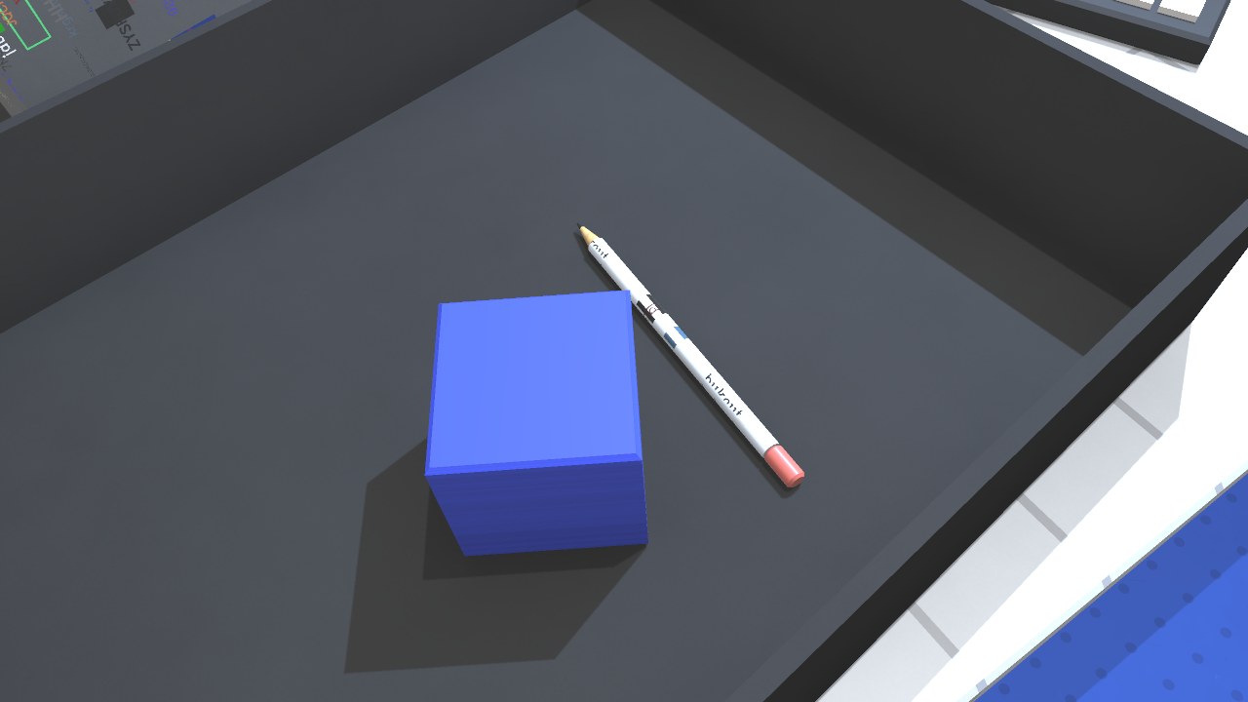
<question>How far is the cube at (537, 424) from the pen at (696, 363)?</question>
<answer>8.6 cm.</answer>
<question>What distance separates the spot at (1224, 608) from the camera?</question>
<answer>113.2 cm.</answer>
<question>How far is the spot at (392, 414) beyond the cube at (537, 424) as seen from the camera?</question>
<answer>7.2 cm.</answer>
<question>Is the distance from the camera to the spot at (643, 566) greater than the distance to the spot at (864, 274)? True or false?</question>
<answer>False.</answer>
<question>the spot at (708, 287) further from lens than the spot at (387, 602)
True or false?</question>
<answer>True.</answer>
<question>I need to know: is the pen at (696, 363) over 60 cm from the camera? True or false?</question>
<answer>False.</answer>
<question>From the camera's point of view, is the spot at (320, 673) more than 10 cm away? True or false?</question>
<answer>True.</answer>
